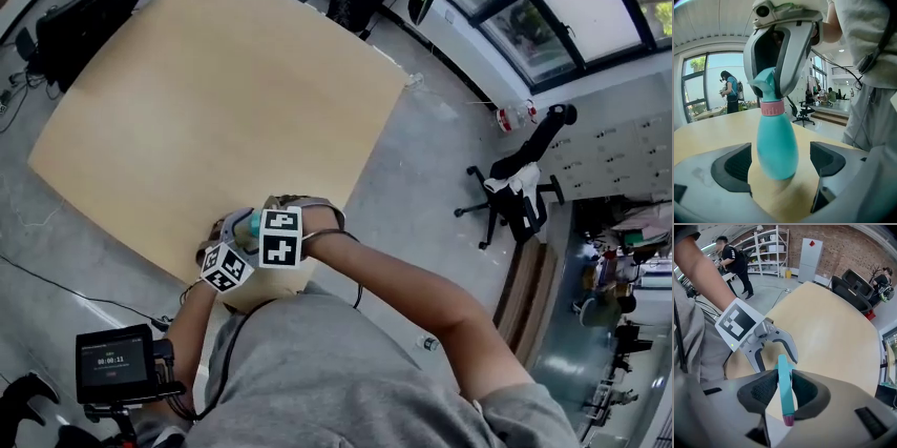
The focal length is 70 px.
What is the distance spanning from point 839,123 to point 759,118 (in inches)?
103.54

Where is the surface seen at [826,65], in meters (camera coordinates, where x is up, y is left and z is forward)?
(4.626, -4.188, 5.225)

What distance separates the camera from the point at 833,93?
292.6cm

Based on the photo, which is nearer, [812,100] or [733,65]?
[733,65]

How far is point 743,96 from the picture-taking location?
1.288 m

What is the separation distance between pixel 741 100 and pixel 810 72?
3.845 m

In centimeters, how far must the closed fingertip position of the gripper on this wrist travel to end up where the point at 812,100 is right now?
392.3

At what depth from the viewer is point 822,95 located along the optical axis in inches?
146.68

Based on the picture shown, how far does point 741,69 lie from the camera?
1.706 metres

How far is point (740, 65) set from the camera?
64.90 inches

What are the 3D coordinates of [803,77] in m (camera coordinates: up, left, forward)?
(1.406, -0.737, 2.496)

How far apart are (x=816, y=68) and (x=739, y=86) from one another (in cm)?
531.4

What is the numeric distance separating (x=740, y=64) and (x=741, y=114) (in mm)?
2188

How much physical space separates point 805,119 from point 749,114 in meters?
1.857

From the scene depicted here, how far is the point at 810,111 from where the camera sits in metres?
1.914

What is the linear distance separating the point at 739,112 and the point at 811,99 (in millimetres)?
3634

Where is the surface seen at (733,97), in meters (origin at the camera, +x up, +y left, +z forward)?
(0.292, 1.062, 1.105)

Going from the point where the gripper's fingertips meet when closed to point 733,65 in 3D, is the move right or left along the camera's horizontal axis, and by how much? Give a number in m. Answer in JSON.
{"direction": "left", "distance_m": 1.668}

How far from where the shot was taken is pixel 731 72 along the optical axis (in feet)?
5.003

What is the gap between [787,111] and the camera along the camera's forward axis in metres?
2.491

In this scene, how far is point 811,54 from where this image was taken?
2247 mm
